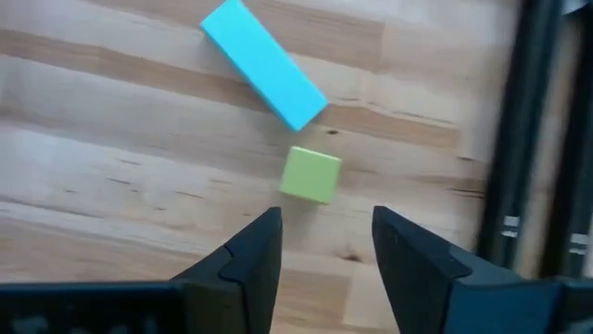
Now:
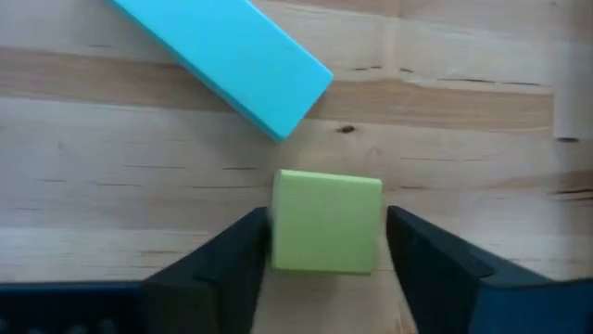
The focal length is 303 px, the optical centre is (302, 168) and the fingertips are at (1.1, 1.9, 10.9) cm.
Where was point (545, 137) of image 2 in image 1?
[450, 155]
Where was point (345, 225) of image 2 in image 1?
[319, 177]
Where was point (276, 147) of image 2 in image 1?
[292, 136]
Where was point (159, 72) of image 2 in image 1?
[237, 87]
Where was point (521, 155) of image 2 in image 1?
[434, 163]
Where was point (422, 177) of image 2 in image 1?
[373, 166]
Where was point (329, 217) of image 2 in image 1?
[312, 172]
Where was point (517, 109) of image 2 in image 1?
[436, 135]
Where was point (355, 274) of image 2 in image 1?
[321, 202]
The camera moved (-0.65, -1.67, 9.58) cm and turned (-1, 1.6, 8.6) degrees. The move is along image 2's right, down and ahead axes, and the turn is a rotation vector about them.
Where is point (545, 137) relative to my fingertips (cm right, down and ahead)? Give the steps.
Match in image 1: (450, 155)
Lens distortion: small
With the camera's turn undone = (450, 155) rotated by (1, -1.6, -8.6) degrees = (436, 129)
Parallax in x = 436 - 545 = -109 px
Pixels from centre = 436 - 302 = 134 px
Depth = (focal length * move right - pixels from centre * move ahead) / parallax = (303 * (-0.65) - 134 * 9.58) / (-109) = (-196.95 - 1283.72) / (-109) = -1480.67 / (-109) = 13.6 cm
Right of the camera: about 11.1 cm
Down from the camera: about -1.4 cm
From the fingertips = (right, down, depth) - fingertips = (11.1, -1.4, 13.6) - (1.1, 1.9, 10.9) = (10.0, -3.3, 2.7) cm
Between the fingers? no
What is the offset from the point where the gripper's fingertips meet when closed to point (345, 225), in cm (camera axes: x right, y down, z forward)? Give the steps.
Match in image 1: (319, 177)
Lens distortion: small
With the camera's turn undone = (319, 177) rotated by (1, -1.6, -8.6) degrees = (311, 170)
Parallax in y = 170 - 225 = -55 px
Pixels from centre = 170 - 168 = 2 px
Depth = (focal length * move down - pixels from centre * move ahead) / parallax = (303 * (-1.67) - 2 * 9.58) / (-55) = (-506.01 - 19.16) / (-55) = -525.17 / (-55) = 9.5 cm
Right of the camera = (x - centre x) * depth / focal length = (345 - 302) * 9.5 / 303 = 1.3 cm
Down from the camera = (y - centre y) * depth / focal length = (225 - 168) * 9.5 / 303 = 1.8 cm
From the fingertips = (right, down, depth) - fingertips = (1.3, 1.8, 9.5) - (1.1, 1.9, 10.9) = (0.2, -0.1, -1.4) cm
Between the fingers? yes
